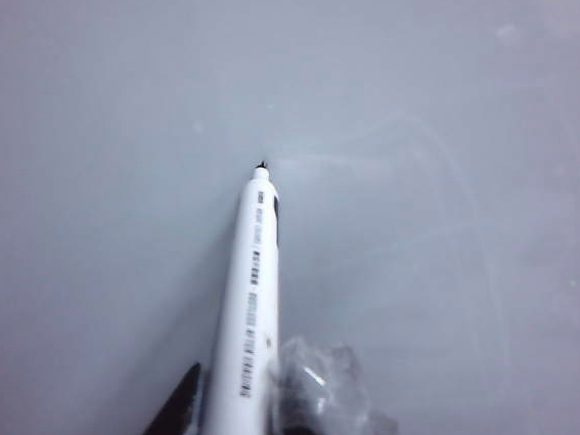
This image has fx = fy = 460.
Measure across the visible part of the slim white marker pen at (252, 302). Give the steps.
Real span ≈ 1.3 cm
Edge pixels: (223, 299), (277, 306)
Span in pixels = √((277 − 223)² + (306 − 299)²) = 54 px
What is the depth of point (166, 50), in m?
0.188
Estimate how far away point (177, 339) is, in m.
0.214
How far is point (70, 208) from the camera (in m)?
0.214
